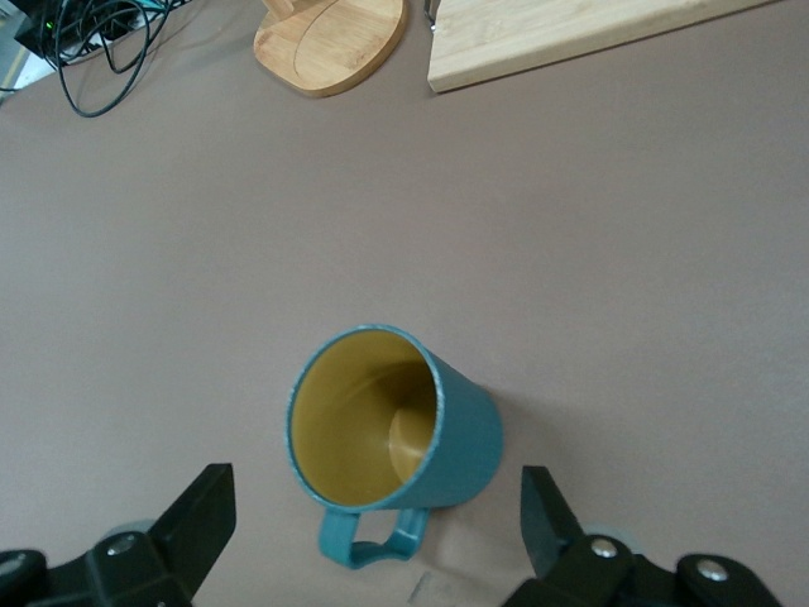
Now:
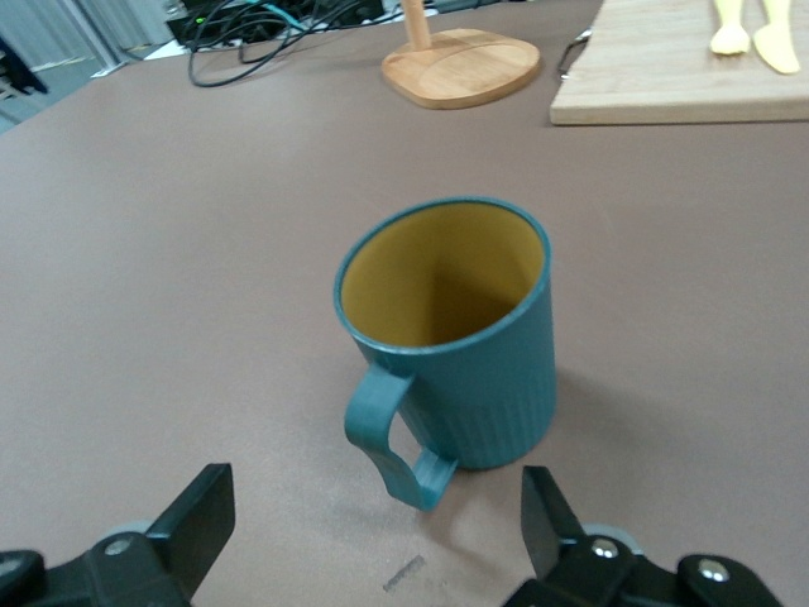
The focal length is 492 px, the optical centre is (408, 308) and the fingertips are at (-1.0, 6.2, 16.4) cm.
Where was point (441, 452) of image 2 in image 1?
[413, 505]
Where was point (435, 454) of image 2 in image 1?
[410, 509]
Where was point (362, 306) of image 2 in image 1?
[315, 452]
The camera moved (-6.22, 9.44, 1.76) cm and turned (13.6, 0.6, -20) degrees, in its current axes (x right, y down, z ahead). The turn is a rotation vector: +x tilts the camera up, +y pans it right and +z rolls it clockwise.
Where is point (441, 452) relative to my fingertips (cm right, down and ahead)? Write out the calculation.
In image 1: (413, 505)
Lens distortion: small
With the camera's turn undone = (413, 505) rotated by (-13.6, -0.6, 20) degrees = (309, 642)
Shift in y = 642 - 452 = 190 px
Pixels from centre = 642 - 308 = 334 px
Depth = (focal length * move down - pixels from centre * move ahead) / shift = (492 * 9.44 - 334 * 1.76) / 190 = (4644.48 - 587.84) / 190 = 4056.64 / 190 = 21.4 cm
Right of the camera = (x - centre x) * depth / focal length = (441 - 408) * 21.4 / 492 = 1.4 cm
Down from the camera = (y - centre y) * depth / focal length = (452 - 308) * 21.4 / 492 = 6.3 cm
From the fingertips = (right, down, depth) - fingertips = (1.4, 6.3, 21.4) - (-1.0, 6.2, 16.4) = (2.4, 0.1, 5.0) cm
Would the fingertips close on that exact spot? no
